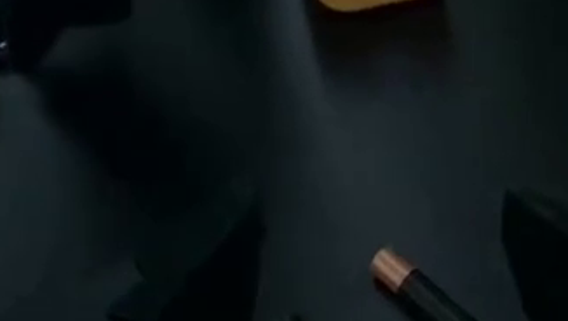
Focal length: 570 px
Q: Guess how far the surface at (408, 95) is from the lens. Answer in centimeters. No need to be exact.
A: 32 centimeters.
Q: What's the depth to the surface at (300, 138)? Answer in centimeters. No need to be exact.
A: 31 centimeters.
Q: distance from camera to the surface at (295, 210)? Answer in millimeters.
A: 283 millimeters.
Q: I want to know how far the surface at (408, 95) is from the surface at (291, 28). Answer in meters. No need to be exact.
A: 0.10 meters.
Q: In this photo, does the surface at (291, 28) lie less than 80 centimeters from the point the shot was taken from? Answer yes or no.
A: Yes.
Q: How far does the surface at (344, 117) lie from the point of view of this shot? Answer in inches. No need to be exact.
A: 12 inches.
